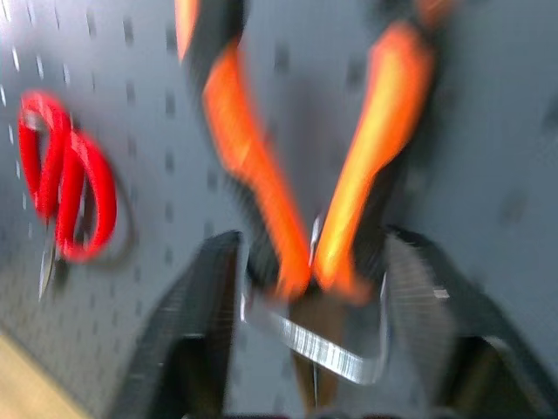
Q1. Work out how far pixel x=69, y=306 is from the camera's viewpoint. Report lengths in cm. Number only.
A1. 24.1

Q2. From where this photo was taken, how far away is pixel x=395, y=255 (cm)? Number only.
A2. 8.6

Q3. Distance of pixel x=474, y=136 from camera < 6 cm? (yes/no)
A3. no

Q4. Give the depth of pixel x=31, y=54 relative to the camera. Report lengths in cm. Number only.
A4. 18.2

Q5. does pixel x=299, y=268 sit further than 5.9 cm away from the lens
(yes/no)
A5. yes

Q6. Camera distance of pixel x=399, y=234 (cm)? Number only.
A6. 8.7

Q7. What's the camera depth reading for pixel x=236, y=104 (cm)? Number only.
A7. 8.6

